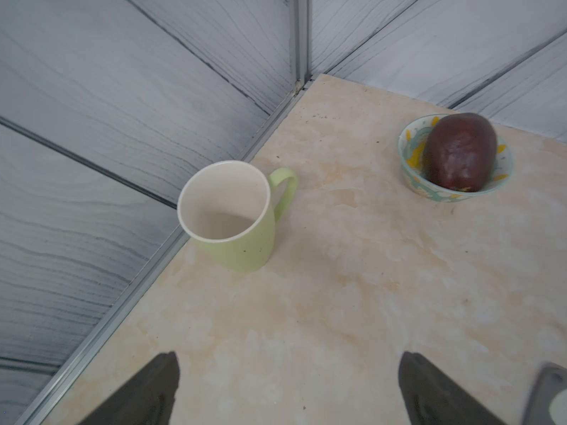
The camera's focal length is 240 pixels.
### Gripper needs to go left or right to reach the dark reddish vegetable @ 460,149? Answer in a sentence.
Horizontally, the dark reddish vegetable @ 460,149 is offset from the gripper to the right.

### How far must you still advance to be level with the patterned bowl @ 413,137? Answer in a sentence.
The forward offset of the patterned bowl @ 413,137 from the gripper's fingertips along the tool axis is 249 millimetres.

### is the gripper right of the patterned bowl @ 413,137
No.

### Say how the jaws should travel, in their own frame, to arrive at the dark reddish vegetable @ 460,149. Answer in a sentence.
It's 191 millimetres to the right, 38 millimetres up and 192 millimetres forward.

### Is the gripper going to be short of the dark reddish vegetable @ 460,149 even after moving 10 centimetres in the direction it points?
Yes.

